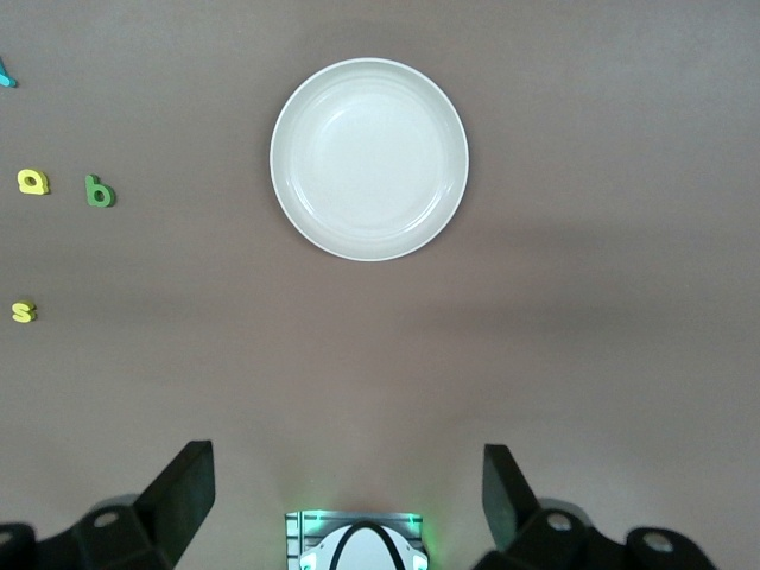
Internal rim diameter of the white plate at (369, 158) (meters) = 0.187 meters
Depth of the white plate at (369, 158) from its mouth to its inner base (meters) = 0.017 meters
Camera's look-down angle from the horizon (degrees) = 70 degrees
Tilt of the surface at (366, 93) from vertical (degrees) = 81 degrees
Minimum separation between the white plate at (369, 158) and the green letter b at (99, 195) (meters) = 0.173 meters
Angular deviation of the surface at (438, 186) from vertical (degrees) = 69 degrees
